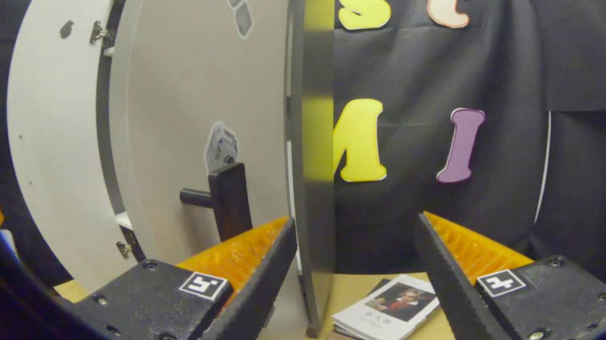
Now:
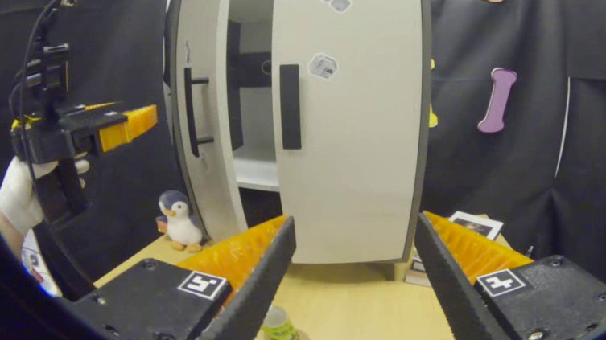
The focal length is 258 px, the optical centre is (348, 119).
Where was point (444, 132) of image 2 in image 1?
[394, 185]
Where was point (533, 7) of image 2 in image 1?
[505, 31]
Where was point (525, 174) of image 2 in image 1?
[498, 224]
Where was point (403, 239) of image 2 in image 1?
[304, 318]
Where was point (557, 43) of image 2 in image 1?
[535, 72]
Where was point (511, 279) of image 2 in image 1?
on the gripper
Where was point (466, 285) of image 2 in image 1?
on the gripper
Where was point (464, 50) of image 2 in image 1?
[419, 88]
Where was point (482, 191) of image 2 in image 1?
hidden
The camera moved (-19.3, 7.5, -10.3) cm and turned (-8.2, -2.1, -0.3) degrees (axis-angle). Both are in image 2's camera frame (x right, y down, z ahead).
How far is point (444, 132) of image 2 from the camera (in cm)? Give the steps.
In image 1: (394, 185)
Lens distortion: too large to triangulate
Depth by eye ~ 101.2 cm
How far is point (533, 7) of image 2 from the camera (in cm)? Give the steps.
In image 1: (505, 31)
Lens distortion: too large to triangulate
Depth by eye ~ 83.3 cm
